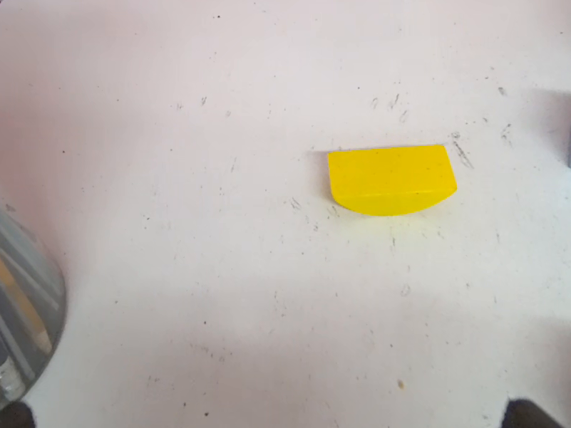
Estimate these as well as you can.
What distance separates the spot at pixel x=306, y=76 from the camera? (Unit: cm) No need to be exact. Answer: 27 centimetres.
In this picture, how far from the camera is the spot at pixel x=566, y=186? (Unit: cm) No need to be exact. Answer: 22 centimetres.
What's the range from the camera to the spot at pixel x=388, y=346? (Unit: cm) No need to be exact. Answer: 19 centimetres.
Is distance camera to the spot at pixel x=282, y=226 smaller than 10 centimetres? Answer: Nope.
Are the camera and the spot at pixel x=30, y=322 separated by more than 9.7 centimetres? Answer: Yep.
